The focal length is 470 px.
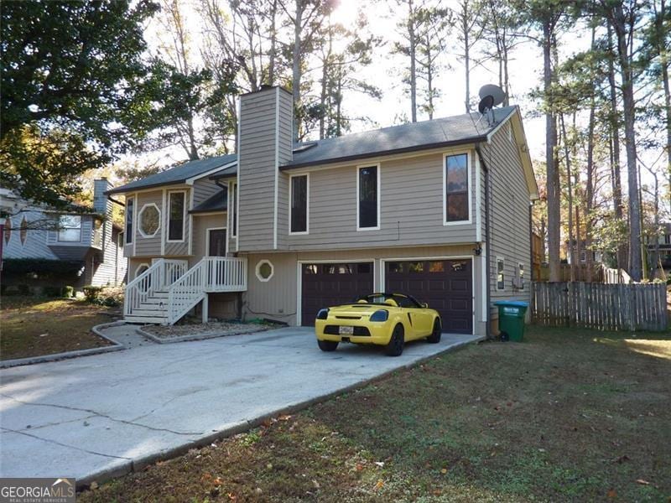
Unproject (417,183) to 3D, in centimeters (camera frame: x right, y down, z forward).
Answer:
(228, -190, 1302)

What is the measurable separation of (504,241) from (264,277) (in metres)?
7.95

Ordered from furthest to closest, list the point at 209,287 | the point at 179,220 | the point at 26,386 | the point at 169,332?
the point at 179,220 → the point at 209,287 → the point at 169,332 → the point at 26,386

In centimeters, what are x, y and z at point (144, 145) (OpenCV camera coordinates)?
(-1165, -648, 2856)

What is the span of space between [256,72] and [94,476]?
27624 mm

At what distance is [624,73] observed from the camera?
59.4 feet

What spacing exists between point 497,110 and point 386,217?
604cm

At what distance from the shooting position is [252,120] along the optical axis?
50.0ft

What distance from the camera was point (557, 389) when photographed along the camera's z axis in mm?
6977

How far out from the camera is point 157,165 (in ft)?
102

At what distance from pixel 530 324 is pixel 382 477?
14707mm

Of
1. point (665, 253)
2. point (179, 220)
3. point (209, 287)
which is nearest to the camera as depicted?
point (209, 287)

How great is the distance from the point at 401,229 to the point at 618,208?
21.2 m

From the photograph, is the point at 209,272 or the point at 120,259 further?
the point at 120,259

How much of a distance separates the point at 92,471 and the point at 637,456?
473 centimetres

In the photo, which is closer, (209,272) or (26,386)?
(26,386)

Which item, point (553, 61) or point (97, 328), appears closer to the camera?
point (97, 328)

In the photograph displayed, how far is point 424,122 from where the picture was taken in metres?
16.3

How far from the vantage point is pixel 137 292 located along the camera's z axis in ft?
46.2

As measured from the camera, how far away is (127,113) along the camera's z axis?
11.5 metres

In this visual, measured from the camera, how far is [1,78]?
910 centimetres

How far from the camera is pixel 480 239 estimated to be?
1207 centimetres

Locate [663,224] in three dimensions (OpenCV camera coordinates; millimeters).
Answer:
(23339, -1937, 33250)
